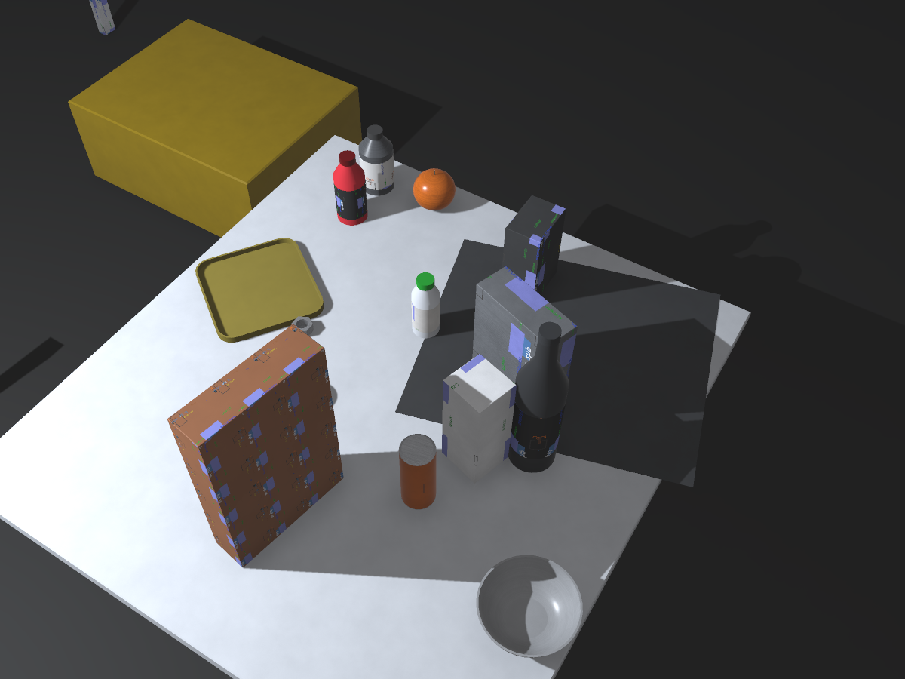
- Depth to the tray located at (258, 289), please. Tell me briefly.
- Looks like 1.66 m.
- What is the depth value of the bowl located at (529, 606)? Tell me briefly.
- About 1.29 m from the camera.
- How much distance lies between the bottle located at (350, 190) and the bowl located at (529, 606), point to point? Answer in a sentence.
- That's roughly 0.82 m.
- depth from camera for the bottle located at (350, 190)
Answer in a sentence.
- I'd say 1.70 m.
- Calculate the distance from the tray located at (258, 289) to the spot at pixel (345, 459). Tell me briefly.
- Somewhere around 0.40 m.
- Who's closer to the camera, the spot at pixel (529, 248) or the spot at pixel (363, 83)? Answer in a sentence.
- That would be the spot at pixel (529, 248).
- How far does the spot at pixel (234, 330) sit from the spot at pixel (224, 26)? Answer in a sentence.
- My estimate is 2.04 m.
